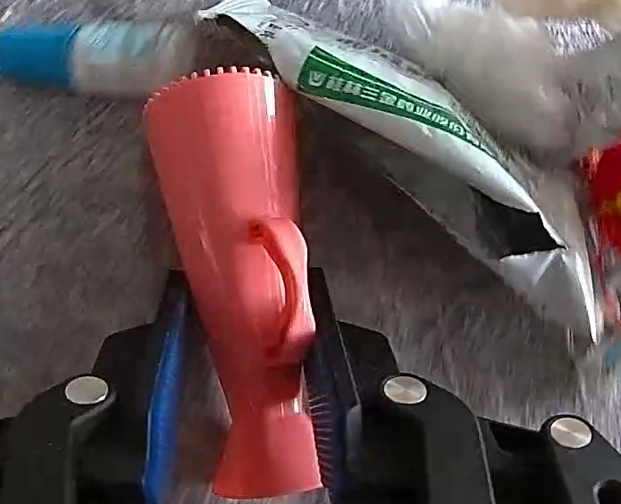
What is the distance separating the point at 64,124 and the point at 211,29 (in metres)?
0.05

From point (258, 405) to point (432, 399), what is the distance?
0.138 ft

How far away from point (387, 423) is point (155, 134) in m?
0.08

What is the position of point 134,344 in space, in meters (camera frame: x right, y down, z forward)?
(-0.031, 0.018, 0.096)

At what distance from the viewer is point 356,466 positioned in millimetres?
74

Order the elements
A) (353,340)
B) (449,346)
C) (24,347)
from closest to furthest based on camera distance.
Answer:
(353,340) → (24,347) → (449,346)

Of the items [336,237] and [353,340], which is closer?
[353,340]

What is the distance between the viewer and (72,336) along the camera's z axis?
12.5 centimetres

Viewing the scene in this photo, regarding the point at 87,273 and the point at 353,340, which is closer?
the point at 353,340

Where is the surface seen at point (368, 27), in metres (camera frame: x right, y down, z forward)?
(0.021, -0.074, 0.172)

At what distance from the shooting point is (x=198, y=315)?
0.404 ft

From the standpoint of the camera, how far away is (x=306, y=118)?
0.16 meters

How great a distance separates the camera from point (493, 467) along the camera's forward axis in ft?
0.25

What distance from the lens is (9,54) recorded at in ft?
0.43

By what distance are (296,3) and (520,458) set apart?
0.15 m

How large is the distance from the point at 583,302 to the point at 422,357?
0.04 meters

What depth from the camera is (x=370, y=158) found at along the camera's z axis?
5.74 inches

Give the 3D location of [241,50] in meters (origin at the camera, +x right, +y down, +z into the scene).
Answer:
(-0.018, -0.053, 0.139)

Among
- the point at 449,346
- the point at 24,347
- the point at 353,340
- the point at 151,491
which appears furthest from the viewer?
the point at 449,346

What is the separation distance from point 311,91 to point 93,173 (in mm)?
62

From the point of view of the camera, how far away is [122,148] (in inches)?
5.56

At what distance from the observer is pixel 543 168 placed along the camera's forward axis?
0.16 metres

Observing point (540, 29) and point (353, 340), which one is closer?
point (353, 340)
